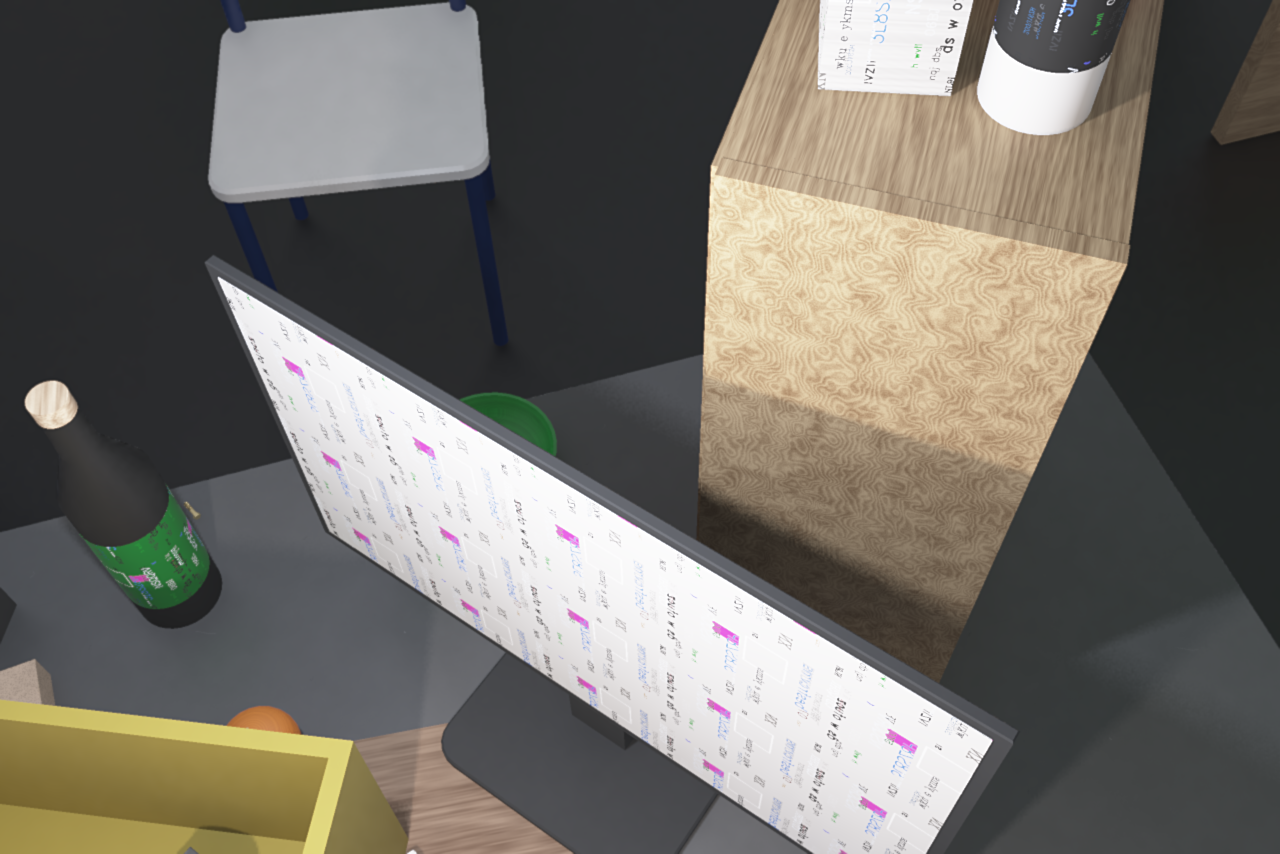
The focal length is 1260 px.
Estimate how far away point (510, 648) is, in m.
0.999
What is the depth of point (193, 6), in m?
2.944
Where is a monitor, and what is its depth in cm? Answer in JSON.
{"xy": [610, 627], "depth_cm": 83.0}
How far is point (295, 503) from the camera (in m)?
1.201
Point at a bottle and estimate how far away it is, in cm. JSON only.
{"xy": [127, 515], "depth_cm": 98.1}
